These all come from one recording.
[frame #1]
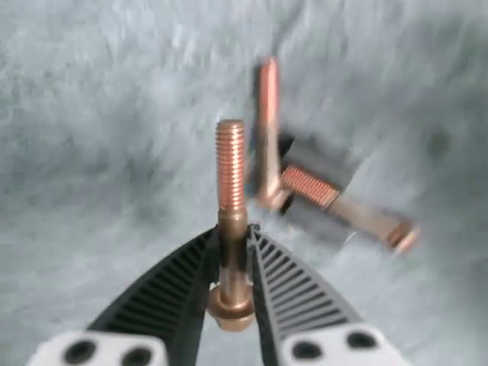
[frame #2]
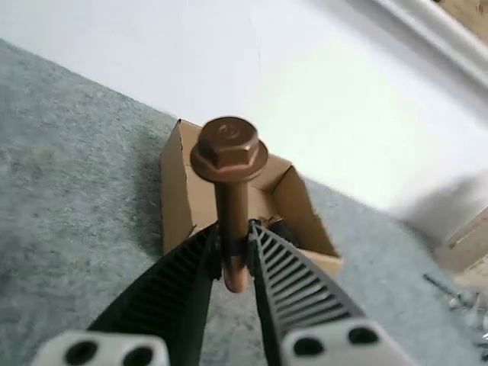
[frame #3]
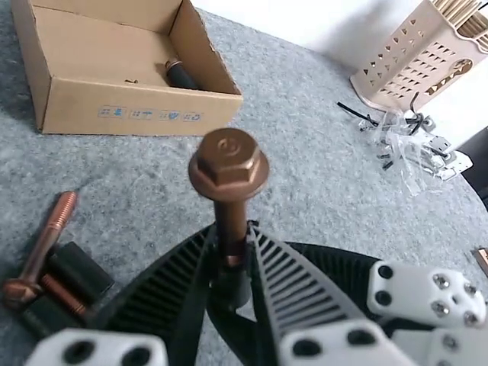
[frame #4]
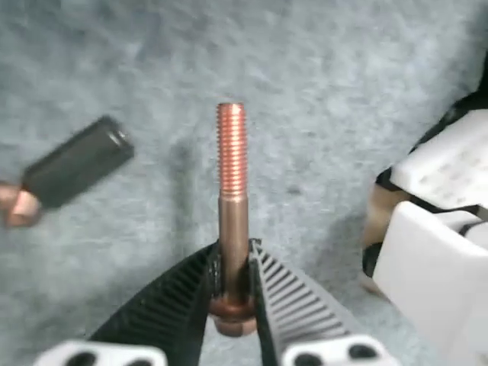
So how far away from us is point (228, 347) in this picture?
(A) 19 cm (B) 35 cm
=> (A)
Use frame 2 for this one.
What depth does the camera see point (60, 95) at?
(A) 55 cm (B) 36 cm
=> (B)
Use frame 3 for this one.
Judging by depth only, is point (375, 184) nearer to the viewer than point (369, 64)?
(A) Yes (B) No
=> (A)
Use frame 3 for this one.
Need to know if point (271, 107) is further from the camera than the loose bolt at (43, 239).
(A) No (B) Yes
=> (B)
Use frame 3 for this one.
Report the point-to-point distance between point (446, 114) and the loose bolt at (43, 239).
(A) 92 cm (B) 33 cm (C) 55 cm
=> (A)
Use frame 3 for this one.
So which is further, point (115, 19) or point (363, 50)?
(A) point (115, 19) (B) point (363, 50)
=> (B)
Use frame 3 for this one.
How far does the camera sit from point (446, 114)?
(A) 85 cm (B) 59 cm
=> (A)
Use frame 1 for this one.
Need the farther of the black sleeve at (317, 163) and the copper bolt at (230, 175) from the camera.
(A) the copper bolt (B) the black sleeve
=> (B)
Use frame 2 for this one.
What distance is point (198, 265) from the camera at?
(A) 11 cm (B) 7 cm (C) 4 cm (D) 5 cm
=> (A)
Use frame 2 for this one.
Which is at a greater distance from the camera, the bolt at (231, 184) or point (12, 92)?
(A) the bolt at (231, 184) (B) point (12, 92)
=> (B)
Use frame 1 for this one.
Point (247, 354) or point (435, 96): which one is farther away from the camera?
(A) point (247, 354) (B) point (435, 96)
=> (A)
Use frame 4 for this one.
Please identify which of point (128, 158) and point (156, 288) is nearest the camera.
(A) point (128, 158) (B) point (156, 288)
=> (B)
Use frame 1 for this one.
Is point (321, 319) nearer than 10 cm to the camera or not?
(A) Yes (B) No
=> (A)
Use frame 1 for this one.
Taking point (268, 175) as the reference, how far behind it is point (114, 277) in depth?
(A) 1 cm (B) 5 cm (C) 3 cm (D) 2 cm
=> (C)
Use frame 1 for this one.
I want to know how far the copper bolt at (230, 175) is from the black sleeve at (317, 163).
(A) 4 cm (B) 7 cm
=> (B)
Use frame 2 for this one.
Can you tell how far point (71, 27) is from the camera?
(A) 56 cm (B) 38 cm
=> (B)
